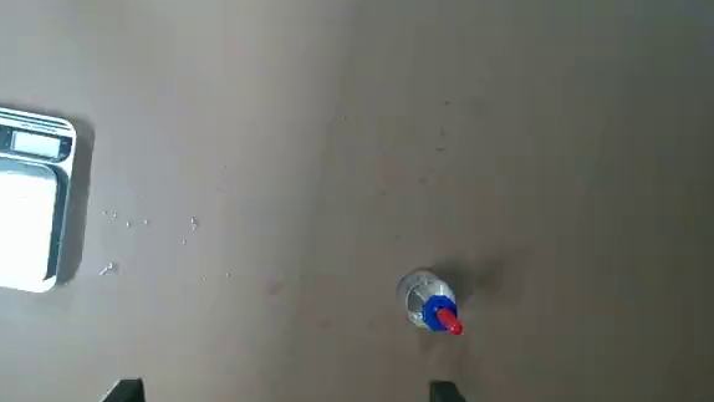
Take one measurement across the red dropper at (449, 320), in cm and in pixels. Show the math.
Physical span ≈ 3.2 cm
Edges: (439, 308), (461, 334)
Span in the image = √((461 − 439)² + (334 − 308)²) = 34 px
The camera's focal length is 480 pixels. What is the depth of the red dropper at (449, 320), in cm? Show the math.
Depth = focal length × physical span ÷ span in the image = 480 × 3.2 ÷ 34 = 45.2 cm
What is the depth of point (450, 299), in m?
0.495
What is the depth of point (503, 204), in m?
0.590
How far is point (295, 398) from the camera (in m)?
0.604
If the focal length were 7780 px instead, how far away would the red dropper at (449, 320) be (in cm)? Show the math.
Depth = focal length × physical span ÷ span in the image = 7780 × 3.2 ÷ 34 = 732.2 cm
